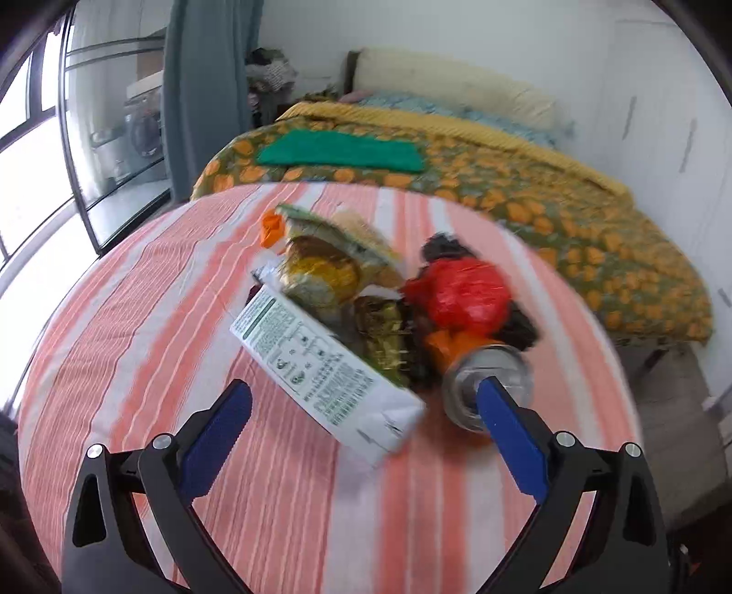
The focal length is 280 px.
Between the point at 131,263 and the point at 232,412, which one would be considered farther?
the point at 131,263

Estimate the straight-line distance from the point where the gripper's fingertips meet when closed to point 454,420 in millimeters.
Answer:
63

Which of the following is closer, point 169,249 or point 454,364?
point 454,364

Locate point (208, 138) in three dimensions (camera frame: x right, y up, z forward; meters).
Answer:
(-0.943, 1.014, 1.272)

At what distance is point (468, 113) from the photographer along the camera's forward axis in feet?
5.31

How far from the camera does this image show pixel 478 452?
0.16 metres

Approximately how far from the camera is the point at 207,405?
0.16 meters

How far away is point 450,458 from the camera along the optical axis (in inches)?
6.09

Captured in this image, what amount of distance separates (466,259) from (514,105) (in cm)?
236.7

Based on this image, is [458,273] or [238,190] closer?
[458,273]

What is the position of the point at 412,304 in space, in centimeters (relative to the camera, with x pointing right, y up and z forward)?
(3.5, 0.2, 20.7)

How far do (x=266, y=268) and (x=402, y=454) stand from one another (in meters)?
0.16

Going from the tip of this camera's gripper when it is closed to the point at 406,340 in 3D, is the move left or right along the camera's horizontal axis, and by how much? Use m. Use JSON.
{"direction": "right", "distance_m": 0.029}

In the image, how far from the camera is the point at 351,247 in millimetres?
174

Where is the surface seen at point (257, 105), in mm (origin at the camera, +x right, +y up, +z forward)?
(-812, 1512, 1593)

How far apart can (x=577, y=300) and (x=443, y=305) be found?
0.26 metres

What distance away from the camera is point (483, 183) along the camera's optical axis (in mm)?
495

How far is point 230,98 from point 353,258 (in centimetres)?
189.3

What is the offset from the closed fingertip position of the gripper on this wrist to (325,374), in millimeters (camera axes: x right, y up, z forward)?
(-20, 1, 6)

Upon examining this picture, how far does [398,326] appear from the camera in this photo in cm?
19.7

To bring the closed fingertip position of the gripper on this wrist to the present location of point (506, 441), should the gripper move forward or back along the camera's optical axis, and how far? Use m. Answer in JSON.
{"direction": "back", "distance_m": 0.052}

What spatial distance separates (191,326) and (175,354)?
30 millimetres

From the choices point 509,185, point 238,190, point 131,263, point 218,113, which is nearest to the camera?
point 131,263

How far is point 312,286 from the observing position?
0.17m

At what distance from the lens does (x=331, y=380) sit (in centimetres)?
13.4

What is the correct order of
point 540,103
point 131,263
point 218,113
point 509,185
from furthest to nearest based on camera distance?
1. point 540,103
2. point 218,113
3. point 509,185
4. point 131,263

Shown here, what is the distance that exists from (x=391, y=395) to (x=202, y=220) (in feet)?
1.15
